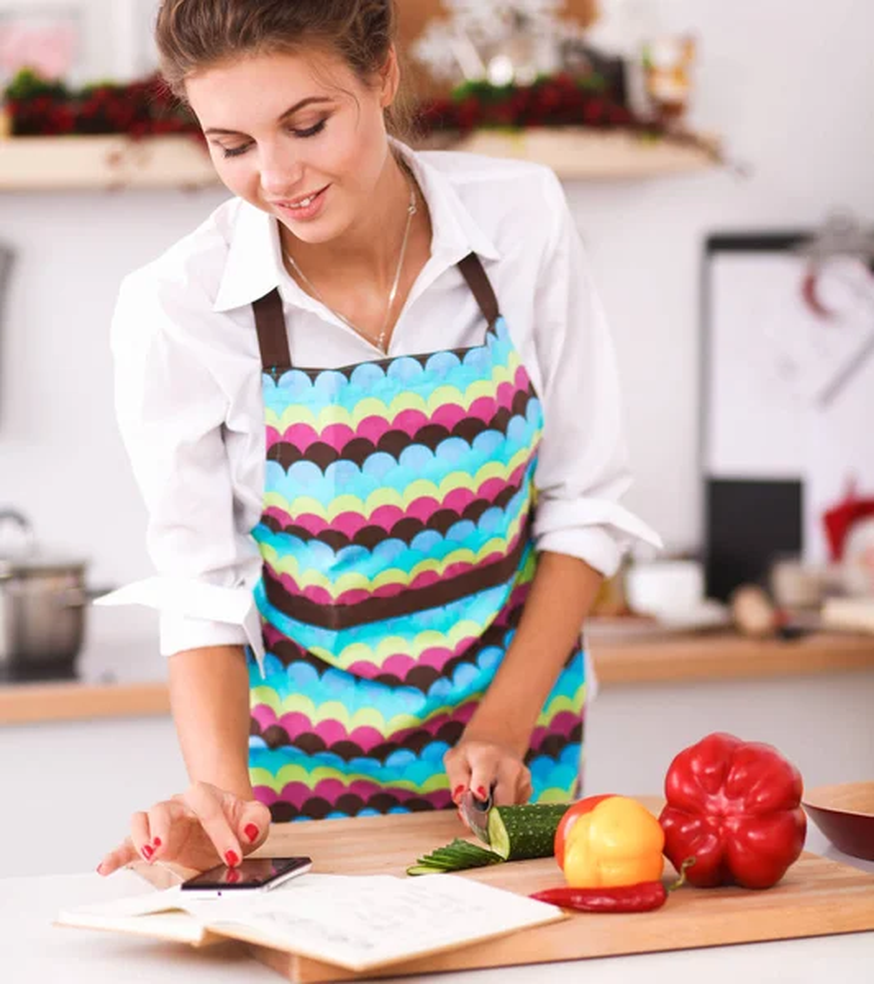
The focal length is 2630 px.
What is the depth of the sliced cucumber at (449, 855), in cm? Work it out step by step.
Edges: (406, 871), (500, 856)
True size across the line of sight ≈ 6.5 cm
Size in pixels = √((500 − 406)² + (871 − 856)²) = 95 px
Depth = focal length × true size ÷ size in pixels = 2630 × 6.5 ÷ 95 = 179.9 cm
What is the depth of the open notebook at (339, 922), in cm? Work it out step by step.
Edges: (63, 916), (538, 926)
True size across the line of sight ≈ 29.7 cm
Size in pixels = √((538 − 63)² + (926 − 916)²) = 475 px
Depth = focal length × true size ÷ size in pixels = 2630 × 29.7 ÷ 475 = 164.4 cm
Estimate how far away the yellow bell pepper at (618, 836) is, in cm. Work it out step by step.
Edges: (563, 844), (664, 844)
True size across the line of sight ≈ 6.7 cm
Size in pixels = 664 − 563 = 101 px
Depth = focal length × true size ÷ size in pixels = 2630 × 6.7 ÷ 101 = 174.5 cm
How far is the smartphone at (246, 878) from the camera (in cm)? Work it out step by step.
Edges: (181, 883), (310, 867)
True size across the line of sight ≈ 8.6 cm
Size in pixels = √((310 − 181)² + (883 − 867)²) = 130 px
Depth = focal length × true size ÷ size in pixels = 2630 × 8.6 ÷ 130 = 174.0 cm
